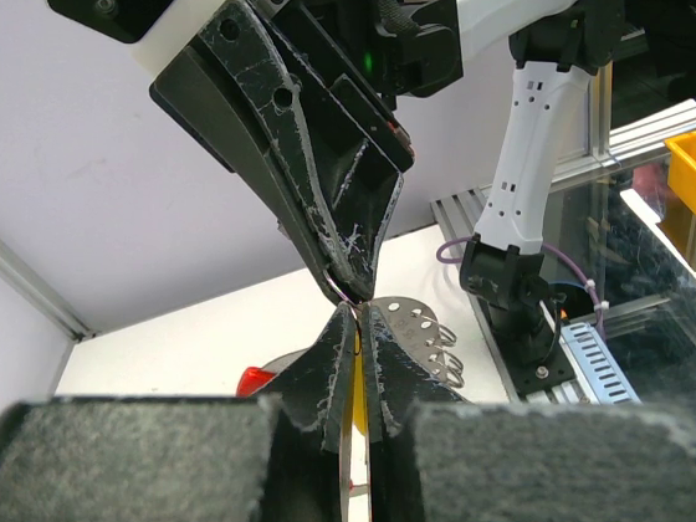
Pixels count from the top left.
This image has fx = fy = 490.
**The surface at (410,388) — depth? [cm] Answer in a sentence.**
The surface at (410,388) lies at roughly 8.4 cm from the camera.

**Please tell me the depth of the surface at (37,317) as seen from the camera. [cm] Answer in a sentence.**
Looking through the camera, the surface at (37,317) is about 89.1 cm away.

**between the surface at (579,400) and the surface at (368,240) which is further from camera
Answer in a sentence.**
For the surface at (579,400) versus the surface at (368,240), the deeper object is the surface at (579,400).

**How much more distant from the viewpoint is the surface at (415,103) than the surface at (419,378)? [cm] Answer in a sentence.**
From the viewpoint, the surface at (415,103) is farther than the surface at (419,378) by approximately 64.7 cm.

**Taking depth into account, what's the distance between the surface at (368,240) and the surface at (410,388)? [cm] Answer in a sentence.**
Measured in 3D, the distance from the surface at (368,240) to the surface at (410,388) is 10.8 cm.

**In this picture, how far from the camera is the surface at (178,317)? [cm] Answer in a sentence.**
The camera is separated from the surface at (178,317) by 86.6 cm.

